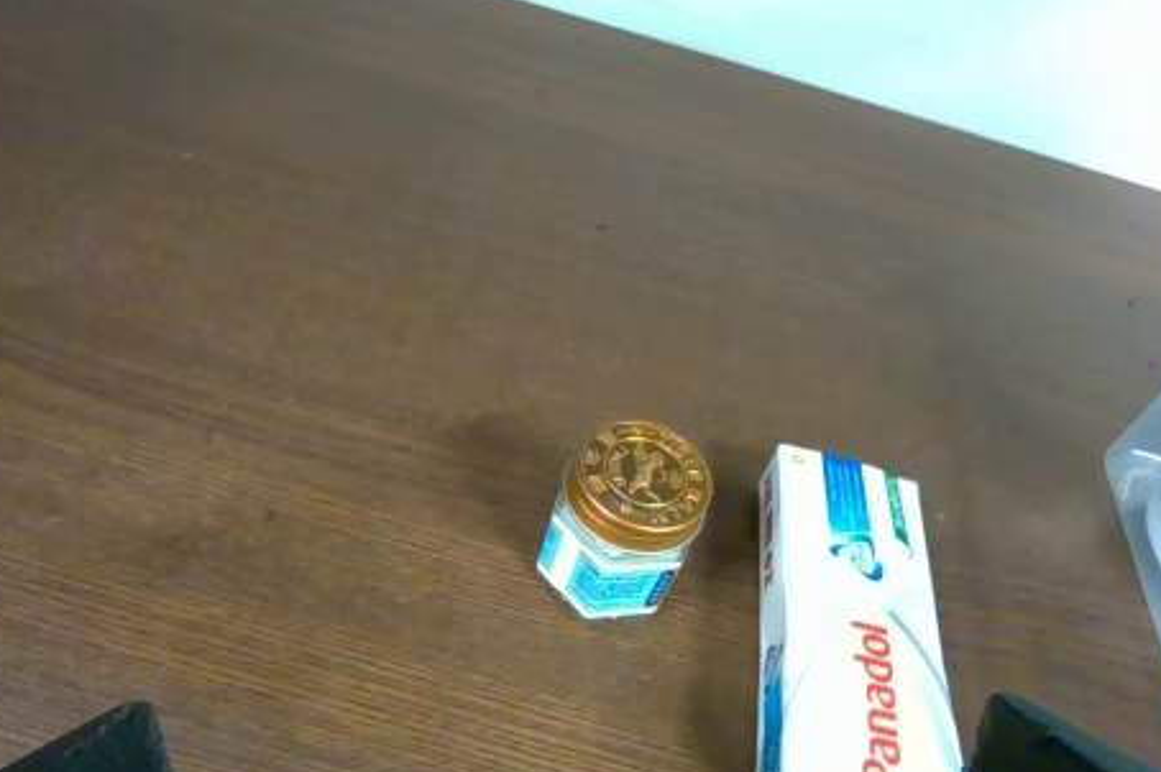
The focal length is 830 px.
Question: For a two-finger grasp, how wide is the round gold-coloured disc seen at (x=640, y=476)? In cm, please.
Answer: 3.7 cm or so.

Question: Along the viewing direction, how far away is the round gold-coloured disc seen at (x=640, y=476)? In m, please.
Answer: Approximately 0.224 m.

